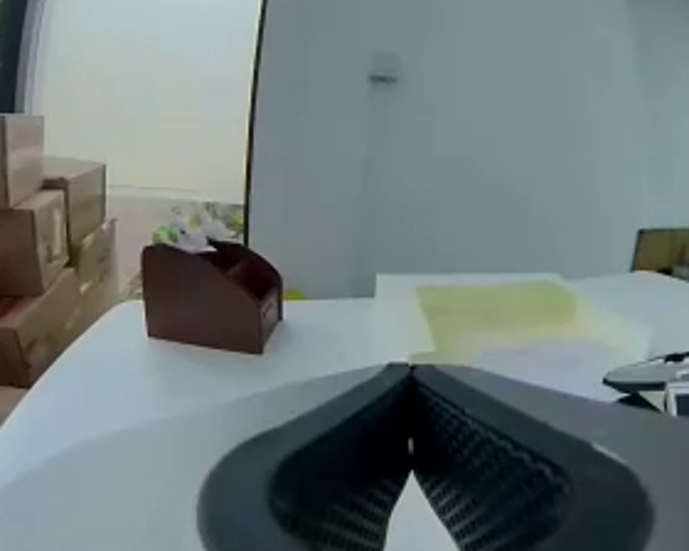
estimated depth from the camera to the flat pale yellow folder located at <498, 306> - 21 in
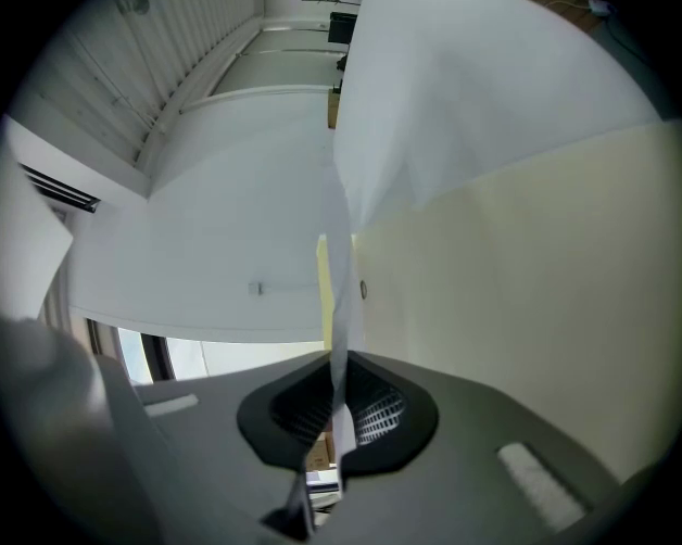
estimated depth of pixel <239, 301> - 39 in
